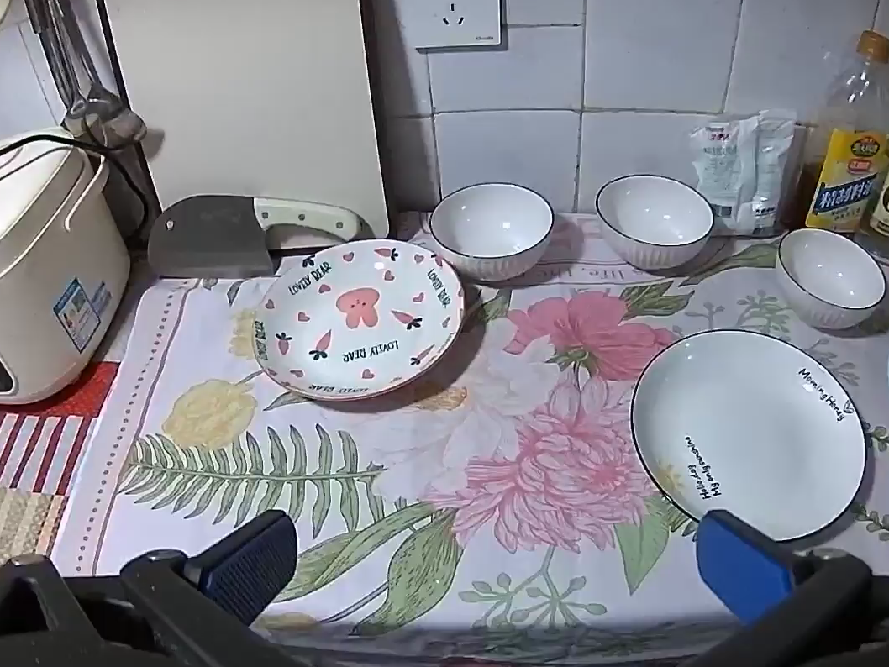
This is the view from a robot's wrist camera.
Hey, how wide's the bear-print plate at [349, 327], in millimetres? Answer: 194 mm.
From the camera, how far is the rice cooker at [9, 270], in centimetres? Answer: 42.5 cm.
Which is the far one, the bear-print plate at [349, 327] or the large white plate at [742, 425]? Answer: The bear-print plate.
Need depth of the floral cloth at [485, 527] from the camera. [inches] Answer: 17.9 in.
